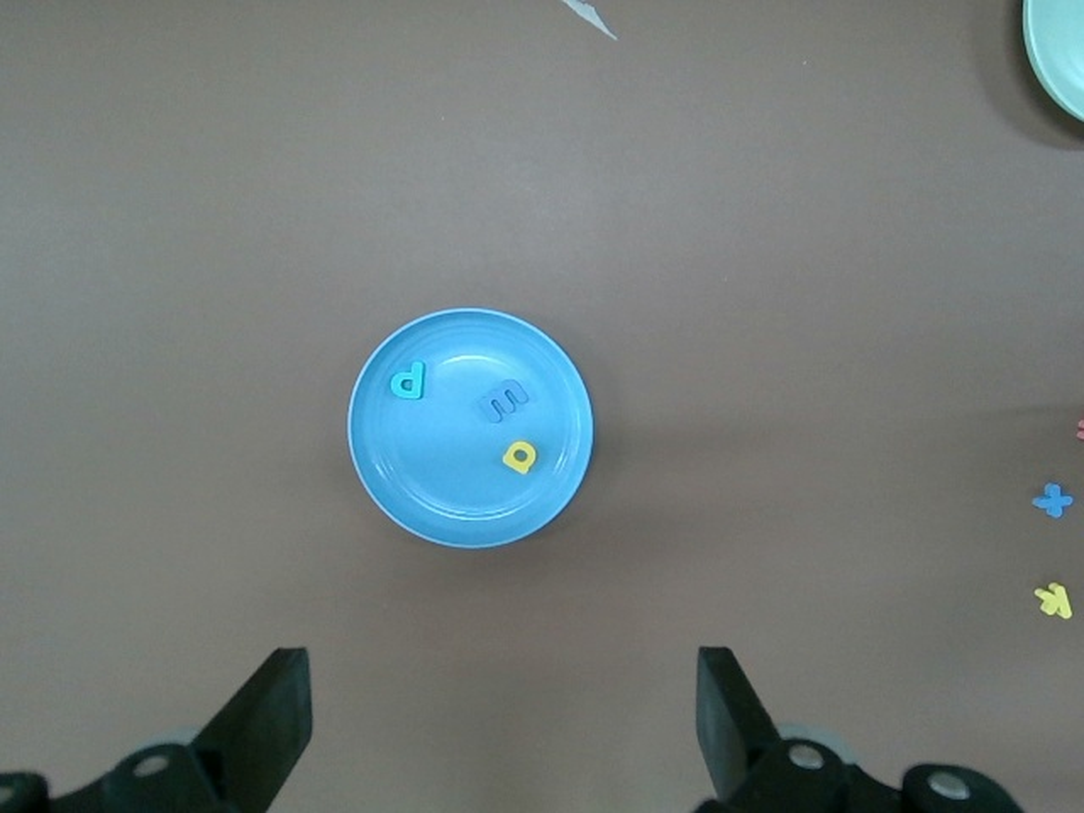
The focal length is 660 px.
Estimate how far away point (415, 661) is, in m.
0.589
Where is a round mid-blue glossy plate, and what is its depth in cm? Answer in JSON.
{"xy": [468, 422], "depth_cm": 55.0}
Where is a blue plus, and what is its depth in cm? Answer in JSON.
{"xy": [1056, 500], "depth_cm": 56.7}
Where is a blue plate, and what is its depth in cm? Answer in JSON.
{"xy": [1052, 33], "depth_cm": 49.8}
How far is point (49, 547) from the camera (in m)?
0.569
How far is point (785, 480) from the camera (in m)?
0.566
